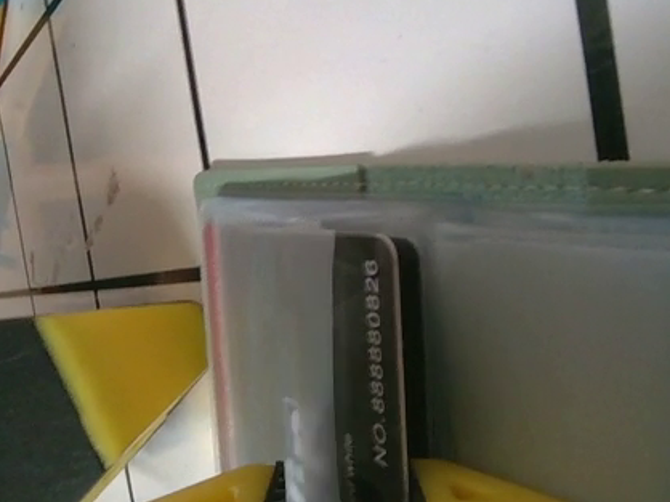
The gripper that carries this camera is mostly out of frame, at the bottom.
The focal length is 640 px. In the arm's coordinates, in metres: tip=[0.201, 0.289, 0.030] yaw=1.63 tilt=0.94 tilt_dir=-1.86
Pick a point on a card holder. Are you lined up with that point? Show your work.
Card holder: pixel (492, 180)
Spot straight below the gripper: (343, 495)
Offset right in the image ≈ 0.012 m
Offset up in the image ≈ 0.045 m
Image right, in the arm's axes = (cos(yaw), sin(yaw)) = (cos(1.63), sin(1.63)) = (-0.059, 0.998)
Image up, in the arm's axes = (-sin(yaw), cos(yaw)) = (-0.998, -0.059)
Move = offset right * image right + offset up * image up = 0.012 * (-0.059, 0.998) + 0.045 * (-0.998, -0.059) = (-0.046, 0.009) m
Goal = tip + move = (0.201, 0.289) + (-0.046, 0.009) = (0.155, 0.298) m
Distance to move = sqrt((-0.046)^2 + 0.009^2) = 0.047 m
Lined up (within 0.02 m)? 0.047 >= 0.02, so no
